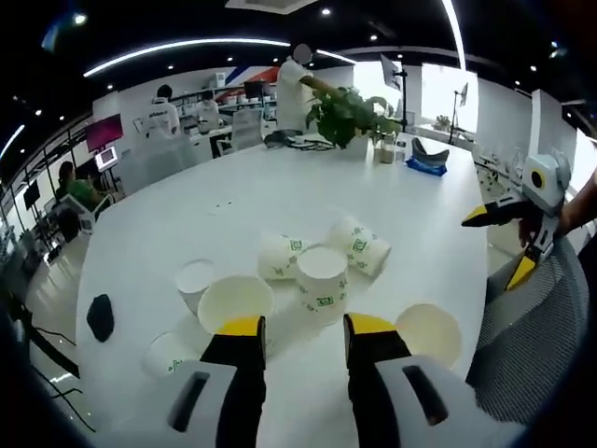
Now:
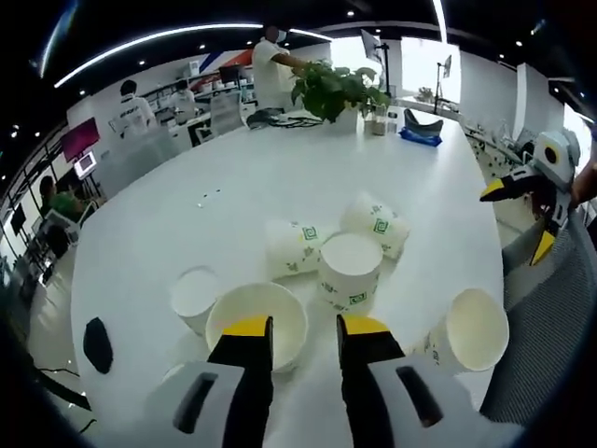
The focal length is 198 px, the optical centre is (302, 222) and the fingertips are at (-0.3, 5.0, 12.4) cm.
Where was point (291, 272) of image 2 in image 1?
[277, 275]
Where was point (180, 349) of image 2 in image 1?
[176, 327]
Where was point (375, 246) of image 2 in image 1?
[342, 259]
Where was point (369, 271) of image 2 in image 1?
[331, 277]
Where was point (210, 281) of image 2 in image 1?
[209, 269]
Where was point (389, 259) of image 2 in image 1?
[366, 275]
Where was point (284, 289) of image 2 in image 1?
[265, 284]
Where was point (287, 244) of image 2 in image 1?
[276, 252]
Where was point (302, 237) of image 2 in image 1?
[289, 248]
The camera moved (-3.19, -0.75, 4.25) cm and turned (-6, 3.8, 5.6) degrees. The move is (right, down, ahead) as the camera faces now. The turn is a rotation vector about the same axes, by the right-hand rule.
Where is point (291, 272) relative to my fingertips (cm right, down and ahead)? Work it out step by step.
Match in image 1: (277, 275)
Lens distortion: small
Corrected for the turn = (277, 275) rotated by (6, -3.8, -5.6) degrees = (269, 257)
Shift in x = 269 - 291 = -22 px
Pixels from centre = 269 - 302 = -33 px
Depth = (focal length × move right - pixels from centre × move ahead) / shift = (198 × (-3.19) - (-33) × 4.25) / (-22) = (-631.62 - (-140.25)) / (-22) = -491.37 / (-22) = 22.3 cm
Right of the camera = (x - centre x) × depth / focal length = (291 - 302) × 22.3 / 198 = -1.2 cm
Down from the camera = (y - centre y) × depth / focal length = (272 - 222) × 22.3 / 198 = 5.6 cm
From the fingertips = (right, down, depth) - fingertips = (-1.2, 5.6, 22.3) - (-0.3, 5.0, 12.4) = (-0.9, 0.6, 9.9) cm
Would closing now pinch that exact spot? no
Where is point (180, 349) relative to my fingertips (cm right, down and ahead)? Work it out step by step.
Match in image 1: (176, 327)
Lens distortion: too large to triangulate
Depth ≈ 16.6 cm
Right of the camera ≈ -14.7 cm
Down from the camera ≈ 15.2 cm
From the fingertips = (right, down, depth) - fingertips = (-14.7, 15.2, 16.6) - (-0.3, 5.0, 12.4) = (-14.4, 10.2, 4.2) cm
Would closing now pinch that exact spot? no
